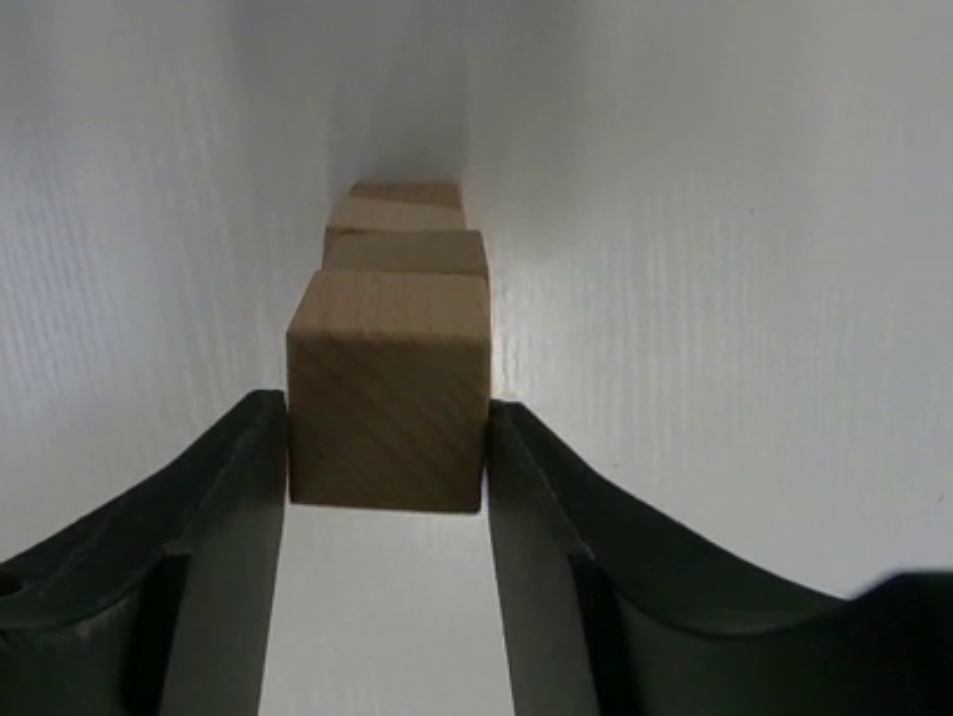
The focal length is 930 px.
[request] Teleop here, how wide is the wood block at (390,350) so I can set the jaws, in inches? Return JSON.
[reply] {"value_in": 1.2}
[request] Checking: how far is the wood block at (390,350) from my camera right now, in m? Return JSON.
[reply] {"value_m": 0.137}
